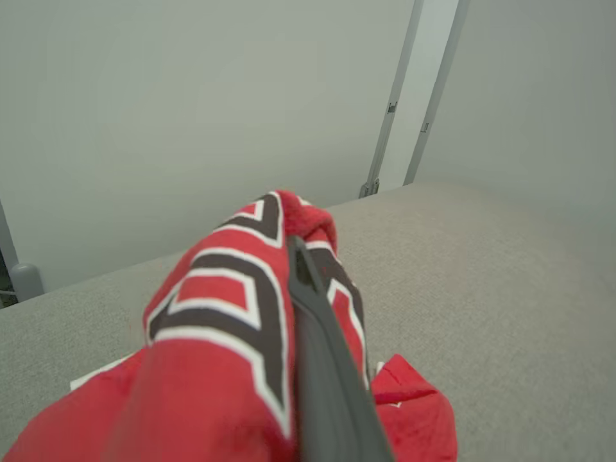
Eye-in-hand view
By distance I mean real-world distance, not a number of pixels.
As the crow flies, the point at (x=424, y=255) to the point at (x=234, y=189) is 0.443 m.
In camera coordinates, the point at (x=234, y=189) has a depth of 0.707 m.
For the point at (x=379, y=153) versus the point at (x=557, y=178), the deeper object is the point at (x=379, y=153).
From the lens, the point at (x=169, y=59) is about 0.479 m away.
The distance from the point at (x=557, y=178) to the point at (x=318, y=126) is 0.631 m.
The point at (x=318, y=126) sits 0.824 m from the camera.
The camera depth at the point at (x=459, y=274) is 0.405 m.
